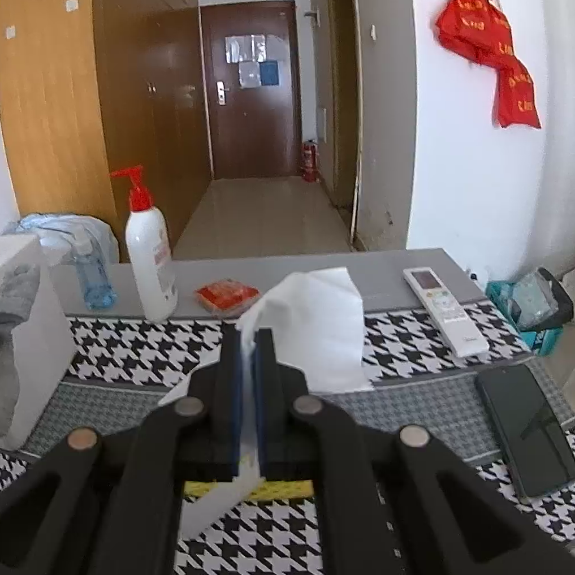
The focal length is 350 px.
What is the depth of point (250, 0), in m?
3.03
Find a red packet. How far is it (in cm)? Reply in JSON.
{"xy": [228, 296], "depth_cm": 44.2}
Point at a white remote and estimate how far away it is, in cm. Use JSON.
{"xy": [443, 310], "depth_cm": 38.1}
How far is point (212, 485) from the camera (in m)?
0.23
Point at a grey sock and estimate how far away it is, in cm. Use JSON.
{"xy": [2, 372], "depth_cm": 15.0}
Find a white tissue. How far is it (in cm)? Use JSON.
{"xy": [319, 316], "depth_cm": 12.5}
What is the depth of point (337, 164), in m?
2.72
